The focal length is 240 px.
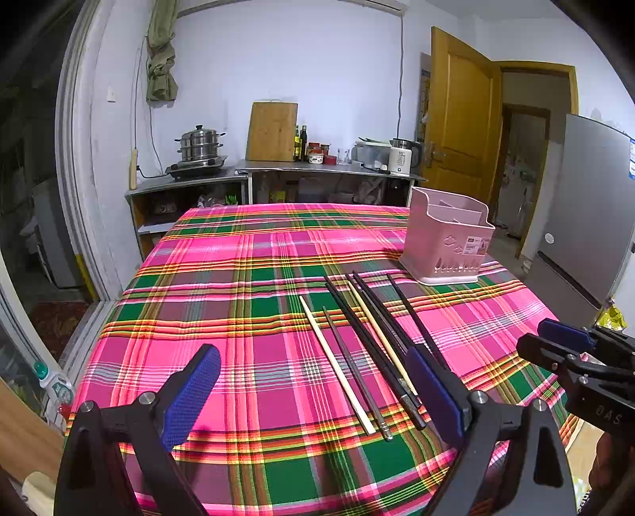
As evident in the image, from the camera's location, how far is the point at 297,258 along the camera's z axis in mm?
416

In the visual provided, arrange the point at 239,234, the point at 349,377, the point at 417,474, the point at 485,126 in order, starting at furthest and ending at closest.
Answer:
the point at 485,126 > the point at 239,234 > the point at 349,377 > the point at 417,474

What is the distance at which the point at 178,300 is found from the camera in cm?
29.9

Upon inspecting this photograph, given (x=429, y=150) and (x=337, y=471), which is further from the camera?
(x=429, y=150)

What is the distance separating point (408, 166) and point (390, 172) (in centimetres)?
12.5

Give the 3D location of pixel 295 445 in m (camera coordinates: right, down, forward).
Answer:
(-0.016, 0.136, 0.163)

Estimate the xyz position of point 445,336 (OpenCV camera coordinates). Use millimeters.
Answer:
(167, 74, 272)

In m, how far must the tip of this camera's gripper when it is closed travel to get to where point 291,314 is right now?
0.169

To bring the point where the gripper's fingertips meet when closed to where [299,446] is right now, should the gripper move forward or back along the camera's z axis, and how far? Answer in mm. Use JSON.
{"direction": "forward", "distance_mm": 32}

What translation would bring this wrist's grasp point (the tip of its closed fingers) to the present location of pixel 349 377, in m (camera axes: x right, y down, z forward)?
(0.034, 0.063, 0.095)

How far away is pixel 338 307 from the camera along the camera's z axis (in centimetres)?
31.4

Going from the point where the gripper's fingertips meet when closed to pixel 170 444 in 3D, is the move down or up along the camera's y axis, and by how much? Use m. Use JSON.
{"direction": "down", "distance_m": 0.020}

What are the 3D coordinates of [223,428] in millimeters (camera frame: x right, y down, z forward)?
(-78, 128, 168)

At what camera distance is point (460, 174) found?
1528mm

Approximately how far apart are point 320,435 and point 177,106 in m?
1.940

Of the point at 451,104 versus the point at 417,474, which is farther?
the point at 451,104

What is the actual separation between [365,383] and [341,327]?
8.2 centimetres

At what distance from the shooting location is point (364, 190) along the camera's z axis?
1.694m

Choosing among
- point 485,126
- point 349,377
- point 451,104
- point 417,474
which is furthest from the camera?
point 485,126

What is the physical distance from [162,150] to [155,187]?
0.557m

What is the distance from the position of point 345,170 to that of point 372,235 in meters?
0.982

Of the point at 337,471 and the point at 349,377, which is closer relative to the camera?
the point at 337,471

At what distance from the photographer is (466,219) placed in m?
0.372

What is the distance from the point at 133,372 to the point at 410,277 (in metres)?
0.418

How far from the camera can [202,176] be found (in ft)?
3.800

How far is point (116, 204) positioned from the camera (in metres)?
0.942

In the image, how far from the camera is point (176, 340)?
242 mm
